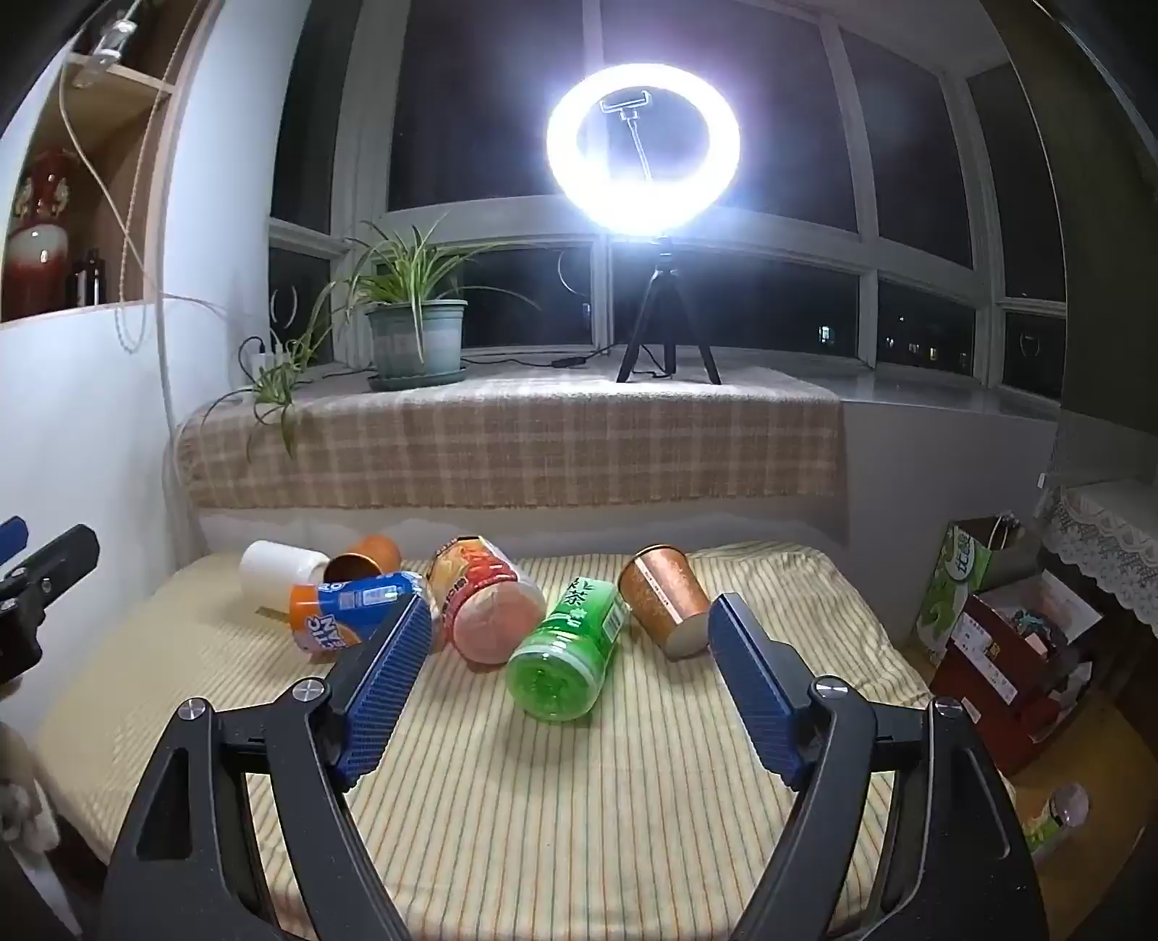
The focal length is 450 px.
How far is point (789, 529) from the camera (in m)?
0.535
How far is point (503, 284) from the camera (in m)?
1.147
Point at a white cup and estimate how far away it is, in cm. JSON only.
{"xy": [271, 567], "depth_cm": 36.4}
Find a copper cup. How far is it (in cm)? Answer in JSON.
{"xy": [665, 596], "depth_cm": 34.2}
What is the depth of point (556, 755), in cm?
25.4
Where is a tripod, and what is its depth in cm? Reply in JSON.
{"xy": [665, 282], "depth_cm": 51.2}
